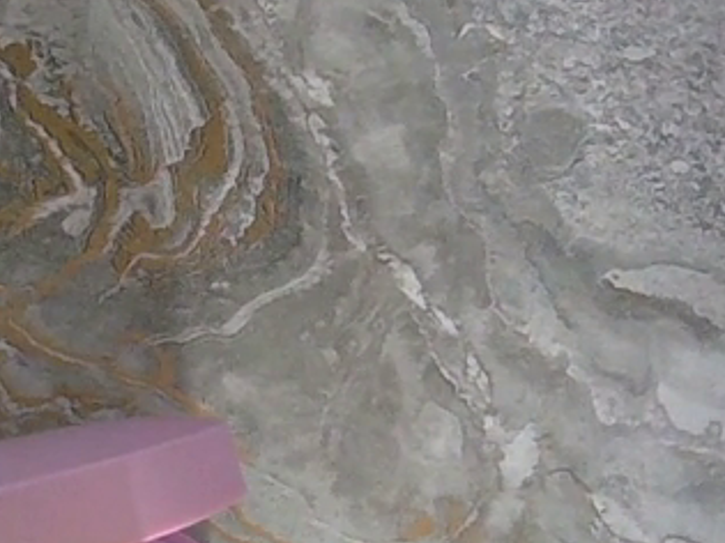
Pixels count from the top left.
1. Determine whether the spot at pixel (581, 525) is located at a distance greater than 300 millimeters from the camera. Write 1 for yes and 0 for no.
0
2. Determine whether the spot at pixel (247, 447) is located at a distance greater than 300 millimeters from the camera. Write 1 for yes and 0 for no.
0
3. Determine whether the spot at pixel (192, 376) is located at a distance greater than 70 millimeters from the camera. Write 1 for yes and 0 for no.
1
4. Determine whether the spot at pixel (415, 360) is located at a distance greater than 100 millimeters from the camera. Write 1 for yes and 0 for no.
1
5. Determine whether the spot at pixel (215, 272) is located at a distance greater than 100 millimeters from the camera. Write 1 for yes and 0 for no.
1
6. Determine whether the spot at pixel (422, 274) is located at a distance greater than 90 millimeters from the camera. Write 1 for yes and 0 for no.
1
